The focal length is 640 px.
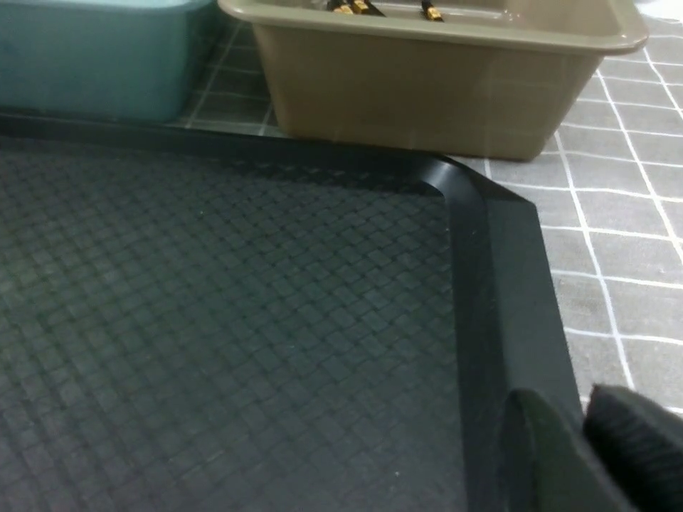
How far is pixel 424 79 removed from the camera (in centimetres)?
35.3

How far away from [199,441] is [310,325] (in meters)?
0.07

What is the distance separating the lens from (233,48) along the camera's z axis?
1.655 feet

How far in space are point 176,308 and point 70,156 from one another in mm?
147

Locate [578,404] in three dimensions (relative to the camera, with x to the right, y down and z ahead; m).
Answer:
(0.092, 0.058, 0.251)

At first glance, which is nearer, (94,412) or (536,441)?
(536,441)

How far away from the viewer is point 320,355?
0.914 ft

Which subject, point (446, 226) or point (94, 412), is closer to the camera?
point (94, 412)

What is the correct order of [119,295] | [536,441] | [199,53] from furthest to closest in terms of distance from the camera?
[199,53] > [119,295] > [536,441]

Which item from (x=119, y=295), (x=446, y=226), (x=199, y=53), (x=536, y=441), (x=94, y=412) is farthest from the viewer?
(x=199, y=53)

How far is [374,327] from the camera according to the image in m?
0.29

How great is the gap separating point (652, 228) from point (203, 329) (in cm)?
24.7

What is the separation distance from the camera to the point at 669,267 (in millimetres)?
334

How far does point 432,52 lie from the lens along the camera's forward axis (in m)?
0.34

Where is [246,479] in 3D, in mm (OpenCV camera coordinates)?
(-34, 81, 233)

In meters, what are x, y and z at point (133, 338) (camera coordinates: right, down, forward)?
(-0.091, 0.036, 0.280)

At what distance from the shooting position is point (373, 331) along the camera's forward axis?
29.2 cm

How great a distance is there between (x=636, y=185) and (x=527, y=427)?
33.7cm

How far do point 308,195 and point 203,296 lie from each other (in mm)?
97

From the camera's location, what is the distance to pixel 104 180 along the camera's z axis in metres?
0.37

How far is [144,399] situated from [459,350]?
135 millimetres

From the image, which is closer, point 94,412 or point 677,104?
point 94,412

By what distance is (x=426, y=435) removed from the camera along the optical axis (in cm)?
25.1
